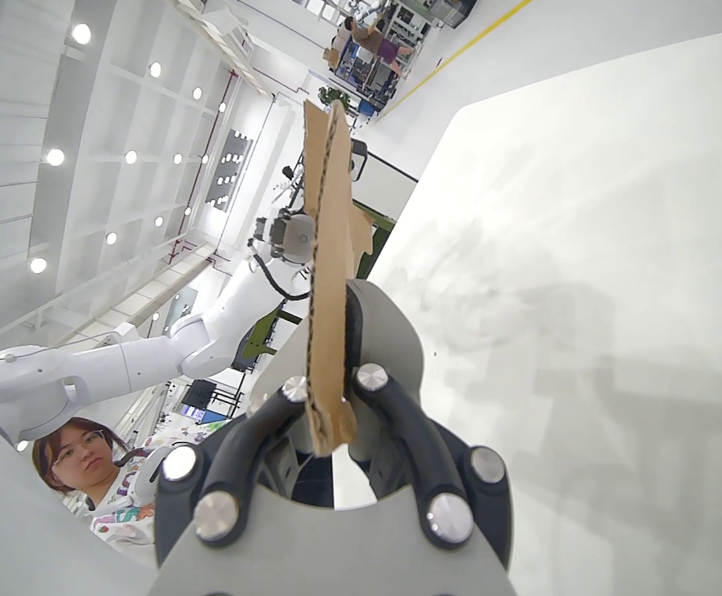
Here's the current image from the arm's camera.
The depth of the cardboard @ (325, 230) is 8.8 centimetres.
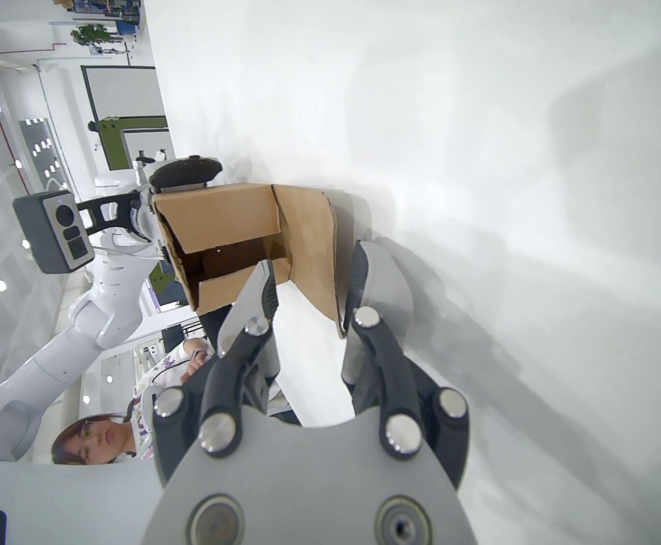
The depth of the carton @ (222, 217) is 16.0 centimetres.
